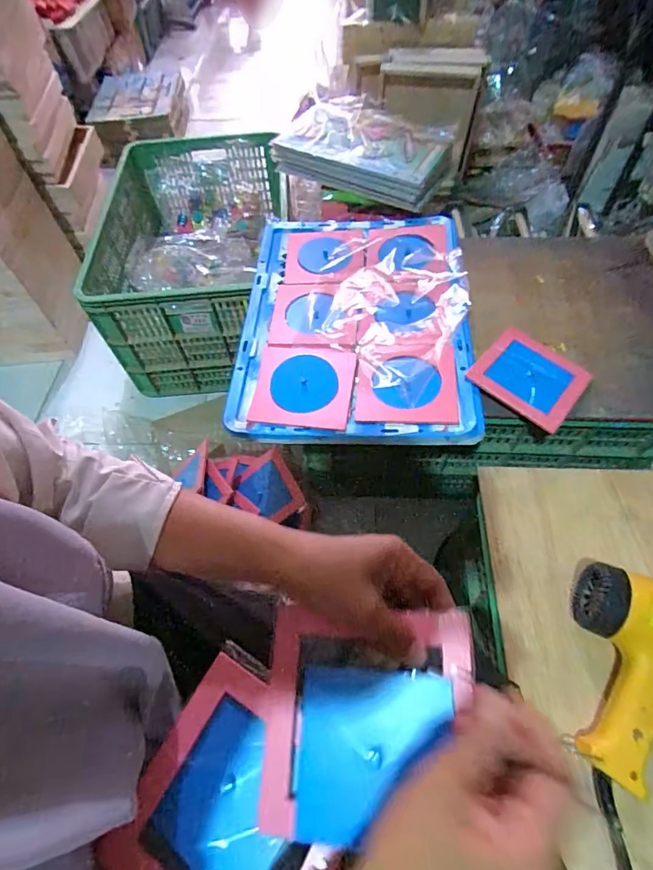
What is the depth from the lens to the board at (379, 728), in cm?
30.0
